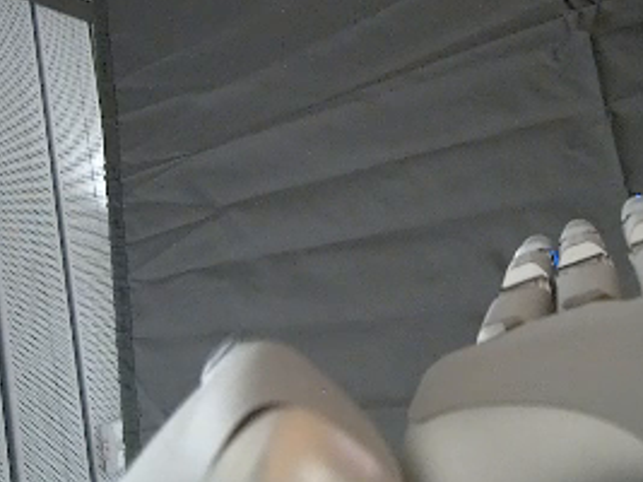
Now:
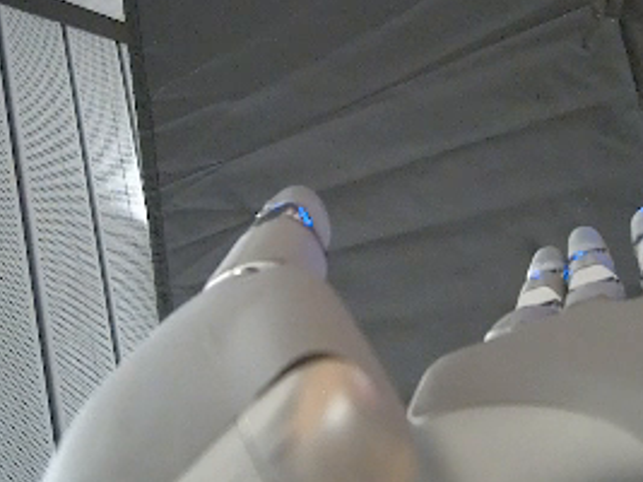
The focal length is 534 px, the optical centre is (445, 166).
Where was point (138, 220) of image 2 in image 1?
[101, 209]
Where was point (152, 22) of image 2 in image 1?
[120, 9]
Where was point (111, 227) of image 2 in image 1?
[75, 214]
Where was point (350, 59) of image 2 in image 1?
[321, 57]
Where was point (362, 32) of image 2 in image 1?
[335, 31]
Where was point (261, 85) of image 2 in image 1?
[230, 79]
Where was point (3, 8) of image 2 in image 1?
out of view
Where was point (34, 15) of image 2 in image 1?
out of view
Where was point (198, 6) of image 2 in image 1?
out of view
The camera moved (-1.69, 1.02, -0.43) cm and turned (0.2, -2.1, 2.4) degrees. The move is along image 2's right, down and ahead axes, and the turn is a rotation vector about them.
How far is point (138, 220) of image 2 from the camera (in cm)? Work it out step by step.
Match in image 1: (101, 209)
Lens distortion: small
With the camera's turn undone = (101, 209) rotated by (-0.2, 2.1, -2.4) degrees = (130, 224)
Parallax in x = 130 - 138 = -8 px, too small to triangulate
Estimated depth: about 170.8 cm
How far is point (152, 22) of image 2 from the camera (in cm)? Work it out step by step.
Match in image 1: (120, 9)
Lens distortion: small, but non-square pixels can throw off triangulation
Estimated depth: about 92.4 cm
